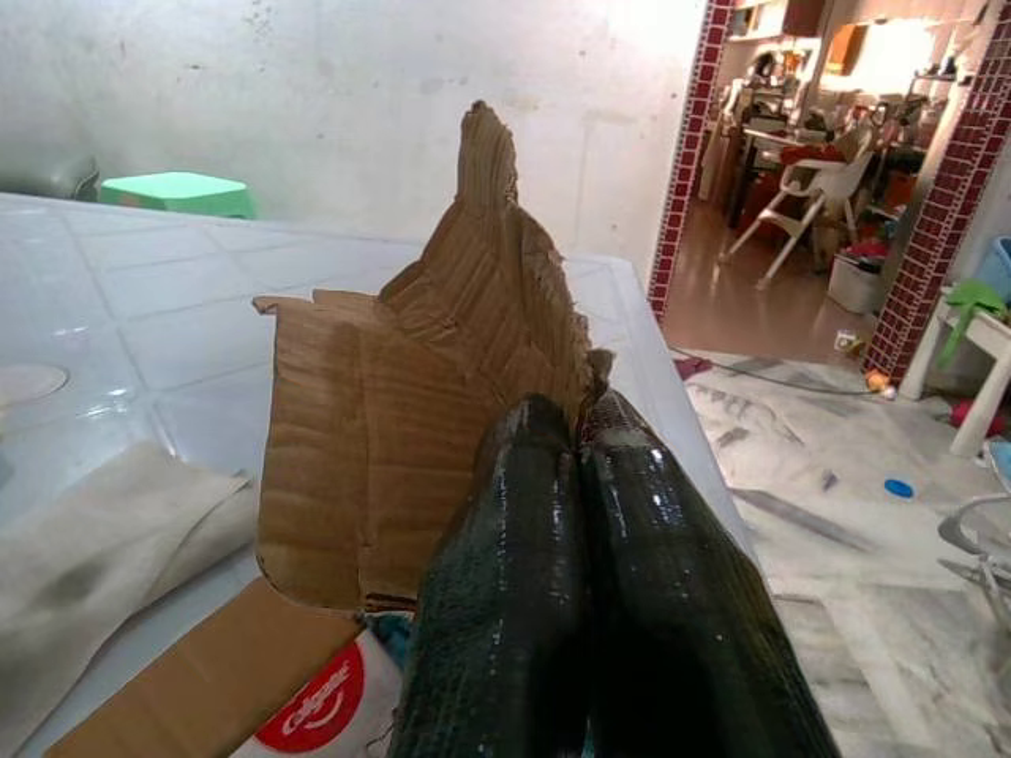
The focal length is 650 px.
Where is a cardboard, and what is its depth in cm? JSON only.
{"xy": [390, 382], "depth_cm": 15.0}
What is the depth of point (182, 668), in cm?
16.7
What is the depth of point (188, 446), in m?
0.305
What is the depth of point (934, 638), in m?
1.193
